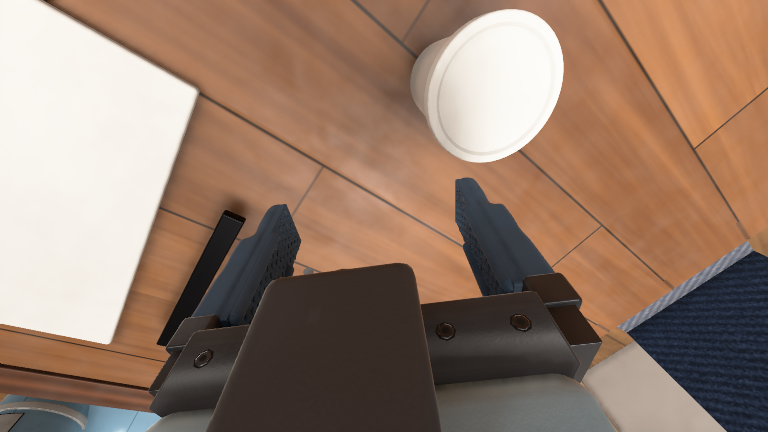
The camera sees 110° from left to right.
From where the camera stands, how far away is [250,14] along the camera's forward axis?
193 millimetres

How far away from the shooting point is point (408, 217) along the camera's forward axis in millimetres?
301

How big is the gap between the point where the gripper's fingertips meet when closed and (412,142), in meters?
0.125

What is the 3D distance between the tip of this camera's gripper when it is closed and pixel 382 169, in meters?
0.118

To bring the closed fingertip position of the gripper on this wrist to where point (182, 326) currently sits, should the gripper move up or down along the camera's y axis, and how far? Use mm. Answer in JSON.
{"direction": "down", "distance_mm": 38}

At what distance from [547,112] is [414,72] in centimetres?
10.2

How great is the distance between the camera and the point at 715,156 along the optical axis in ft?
1.040

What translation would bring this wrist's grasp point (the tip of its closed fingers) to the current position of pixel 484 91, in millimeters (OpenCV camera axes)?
(64, -69, -3)

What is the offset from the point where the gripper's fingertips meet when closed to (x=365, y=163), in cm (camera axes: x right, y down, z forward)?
(-1.2, -4.8, 10.4)

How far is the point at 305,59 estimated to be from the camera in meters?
0.211

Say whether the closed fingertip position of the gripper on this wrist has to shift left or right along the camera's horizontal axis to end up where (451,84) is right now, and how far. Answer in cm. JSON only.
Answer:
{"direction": "right", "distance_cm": 4.4}

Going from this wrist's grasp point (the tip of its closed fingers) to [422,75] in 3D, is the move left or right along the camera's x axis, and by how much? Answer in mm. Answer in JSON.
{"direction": "right", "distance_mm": 32}

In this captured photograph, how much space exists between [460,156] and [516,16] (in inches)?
2.92

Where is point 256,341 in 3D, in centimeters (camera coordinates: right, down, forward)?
(-2.1, 2.1, 4.5)

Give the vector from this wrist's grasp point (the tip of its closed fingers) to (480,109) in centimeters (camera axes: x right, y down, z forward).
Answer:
(6.3, -6.0, 0.2)

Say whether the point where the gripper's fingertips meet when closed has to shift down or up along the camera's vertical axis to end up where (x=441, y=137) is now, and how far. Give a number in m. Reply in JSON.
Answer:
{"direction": "up", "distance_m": 0.045}

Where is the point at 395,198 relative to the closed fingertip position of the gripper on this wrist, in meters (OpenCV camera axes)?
(0.018, -0.016, 0.128)

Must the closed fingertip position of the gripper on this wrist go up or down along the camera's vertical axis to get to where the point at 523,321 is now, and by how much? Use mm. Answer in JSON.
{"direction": "down", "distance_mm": 27}

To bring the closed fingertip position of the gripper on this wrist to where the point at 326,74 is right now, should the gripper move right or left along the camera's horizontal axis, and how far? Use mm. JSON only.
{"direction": "left", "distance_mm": 40}

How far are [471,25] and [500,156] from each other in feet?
0.250
